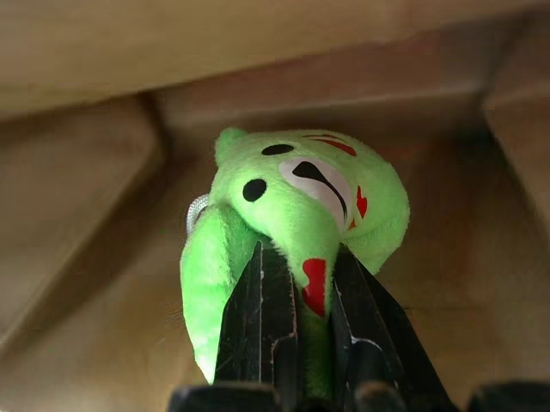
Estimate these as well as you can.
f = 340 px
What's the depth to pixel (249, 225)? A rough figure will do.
~9 cm.
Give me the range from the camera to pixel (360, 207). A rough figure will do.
~12 cm.
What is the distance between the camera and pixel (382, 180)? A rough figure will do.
~13 cm.
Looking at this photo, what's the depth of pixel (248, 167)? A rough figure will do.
~11 cm.
